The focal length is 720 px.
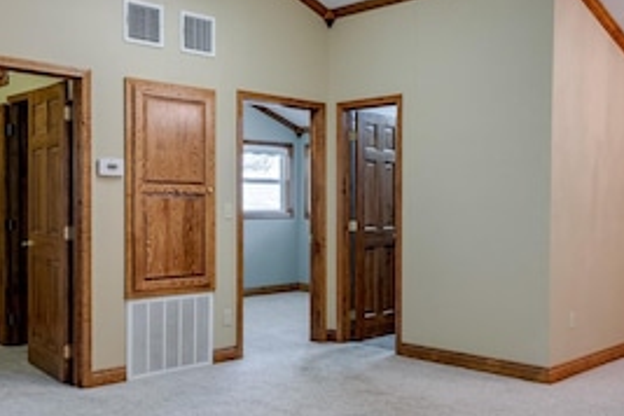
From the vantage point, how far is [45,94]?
17.5ft

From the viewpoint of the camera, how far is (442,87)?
552cm

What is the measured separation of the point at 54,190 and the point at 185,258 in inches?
40.5

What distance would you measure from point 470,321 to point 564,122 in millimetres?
1623

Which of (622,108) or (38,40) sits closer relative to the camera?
(38,40)

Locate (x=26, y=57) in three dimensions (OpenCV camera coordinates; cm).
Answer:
(-177, -95, 463)

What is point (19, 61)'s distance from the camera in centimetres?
459

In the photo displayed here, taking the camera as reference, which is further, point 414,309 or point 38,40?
point 414,309

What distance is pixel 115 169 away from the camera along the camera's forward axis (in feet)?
16.5

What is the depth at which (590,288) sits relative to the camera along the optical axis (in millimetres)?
5313

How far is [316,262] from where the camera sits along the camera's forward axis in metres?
6.37

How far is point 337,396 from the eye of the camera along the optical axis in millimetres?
4677

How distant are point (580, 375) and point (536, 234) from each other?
3.70 feet

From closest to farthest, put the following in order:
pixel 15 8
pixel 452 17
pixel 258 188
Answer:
pixel 15 8
pixel 452 17
pixel 258 188

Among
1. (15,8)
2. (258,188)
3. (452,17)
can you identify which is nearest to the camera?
(15,8)

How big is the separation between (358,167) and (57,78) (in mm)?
2576

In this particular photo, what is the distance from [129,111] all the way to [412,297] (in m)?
2.59

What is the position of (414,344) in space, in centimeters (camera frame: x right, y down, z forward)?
(84, 109, 573)

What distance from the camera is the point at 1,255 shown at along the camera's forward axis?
6282mm

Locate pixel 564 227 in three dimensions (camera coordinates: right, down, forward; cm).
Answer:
(180, 14, 498)

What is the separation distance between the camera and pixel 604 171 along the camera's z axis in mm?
5461

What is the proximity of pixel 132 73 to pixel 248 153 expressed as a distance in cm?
447
